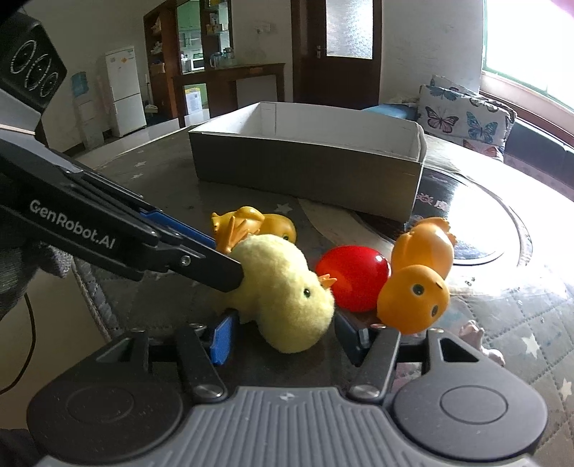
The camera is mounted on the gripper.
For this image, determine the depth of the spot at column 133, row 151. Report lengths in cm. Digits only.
50.3
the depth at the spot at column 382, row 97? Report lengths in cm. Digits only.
176.1
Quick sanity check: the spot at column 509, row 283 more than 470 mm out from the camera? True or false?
false
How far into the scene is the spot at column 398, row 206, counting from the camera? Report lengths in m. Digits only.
0.260
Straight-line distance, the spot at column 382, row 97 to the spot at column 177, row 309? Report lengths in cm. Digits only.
215.8
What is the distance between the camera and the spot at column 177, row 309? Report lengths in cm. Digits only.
19.6
